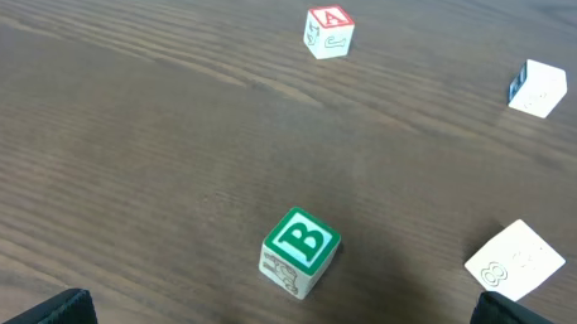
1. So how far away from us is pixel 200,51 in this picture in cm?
33.8 cm
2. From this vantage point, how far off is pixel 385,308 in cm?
21.9 cm
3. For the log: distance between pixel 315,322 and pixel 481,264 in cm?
10.0 cm
